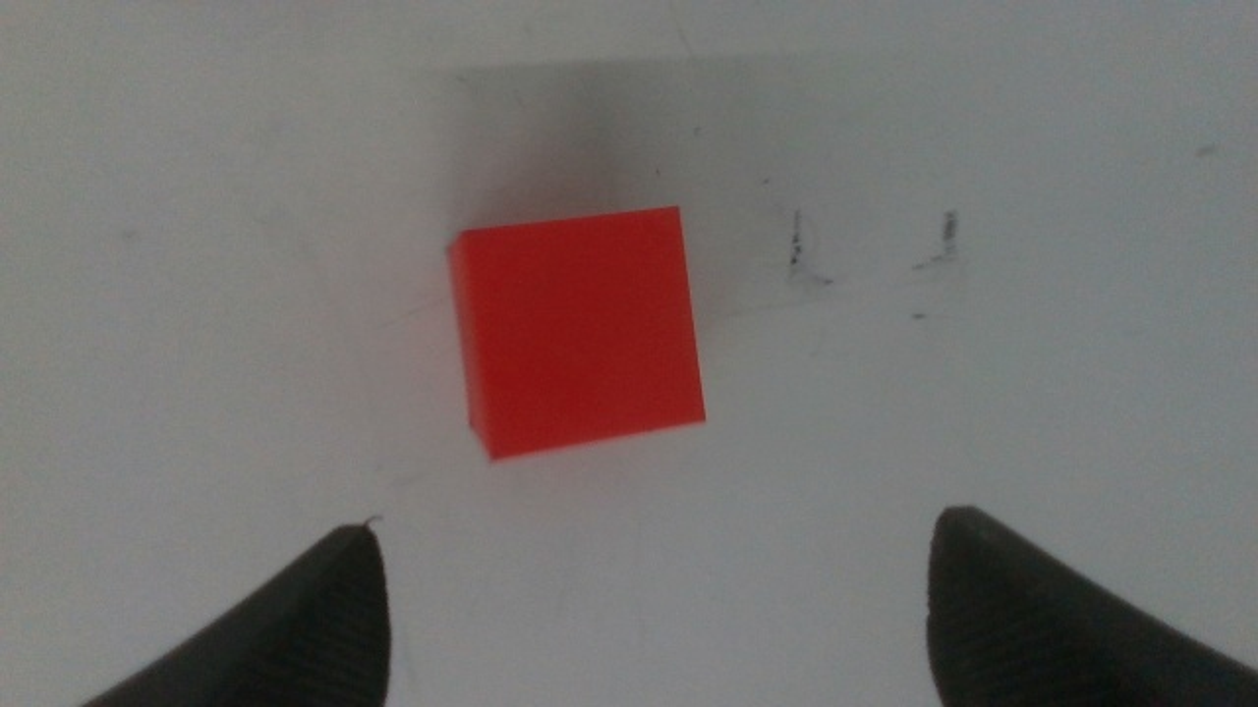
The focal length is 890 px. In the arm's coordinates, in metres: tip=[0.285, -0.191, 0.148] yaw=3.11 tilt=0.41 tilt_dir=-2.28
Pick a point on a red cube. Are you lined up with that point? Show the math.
Red cube: at (571, 285)
Spot straight below the gripper: (528, 438)
Offset right in the image: about 0.005 m
Offset up in the image: about 0.040 m
Image right, in the arm's axes = (cos(yaw), sin(yaw)) = (cos(3.11), sin(3.11)) = (-1.000, 0.032)
Image up, in the arm's axes = (-sin(yaw), cos(yaw)) = (-0.032, -1.000)
Move = offset right * image right + offset up * image up = 0.005 * (-1.000, 0.032) + 0.040 * (-0.032, -1.000) = (-0.006, -0.040) m
Target = tip + move = (0.285, -0.191) + (-0.006, -0.040) = (0.279, -0.231) m
Length of the move = sqrt((-0.006)^2 + (-0.040)^2) = 0.040 m
Lined up (within 0.02 m)? 0.040 >= 0.02, so no
